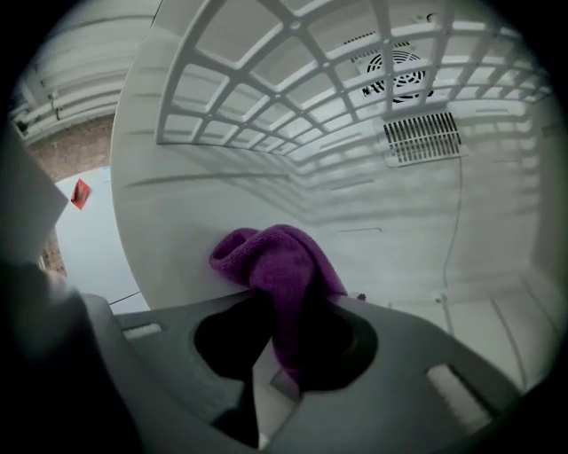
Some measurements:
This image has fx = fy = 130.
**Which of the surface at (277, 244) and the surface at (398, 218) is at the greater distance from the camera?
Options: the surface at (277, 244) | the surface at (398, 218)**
the surface at (398, 218)

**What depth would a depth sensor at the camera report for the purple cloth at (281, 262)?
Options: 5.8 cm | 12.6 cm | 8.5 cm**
8.5 cm

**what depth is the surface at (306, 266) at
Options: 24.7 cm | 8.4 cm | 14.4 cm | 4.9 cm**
8.4 cm

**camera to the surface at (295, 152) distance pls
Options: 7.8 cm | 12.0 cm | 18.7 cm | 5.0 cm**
18.7 cm

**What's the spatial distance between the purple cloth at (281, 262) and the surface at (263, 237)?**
2.1 cm

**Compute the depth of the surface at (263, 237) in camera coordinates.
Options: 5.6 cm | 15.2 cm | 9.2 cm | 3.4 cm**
9.2 cm

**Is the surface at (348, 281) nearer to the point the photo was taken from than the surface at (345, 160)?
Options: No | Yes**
No

